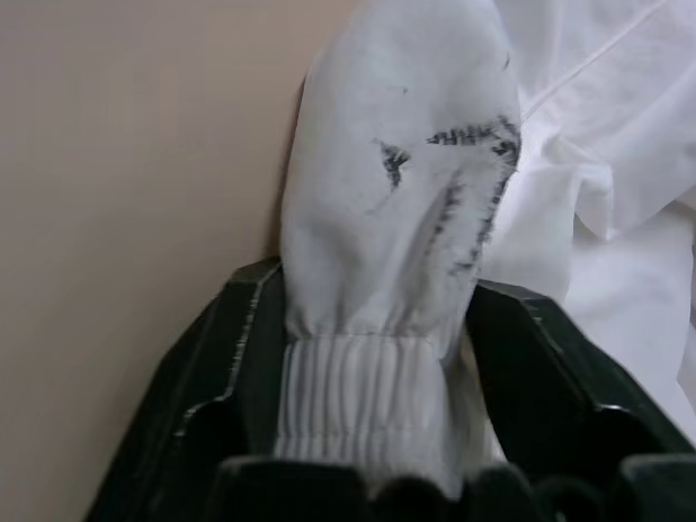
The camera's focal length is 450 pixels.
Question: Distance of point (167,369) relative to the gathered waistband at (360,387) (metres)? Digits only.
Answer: 0.031

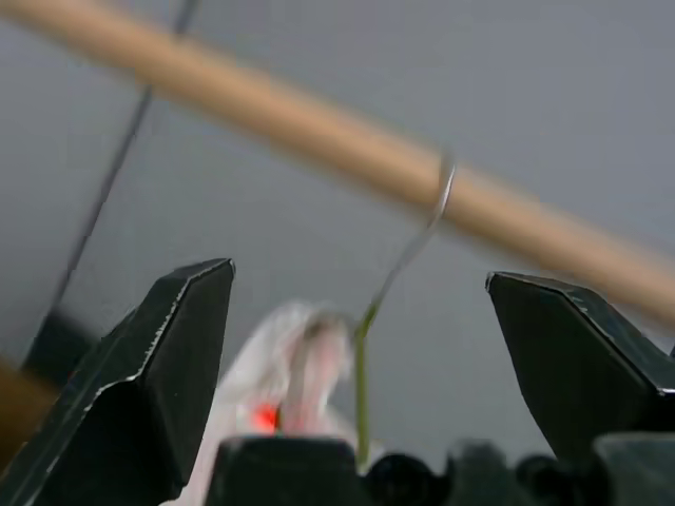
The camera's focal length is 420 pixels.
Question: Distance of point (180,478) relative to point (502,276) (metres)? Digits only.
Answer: 0.080

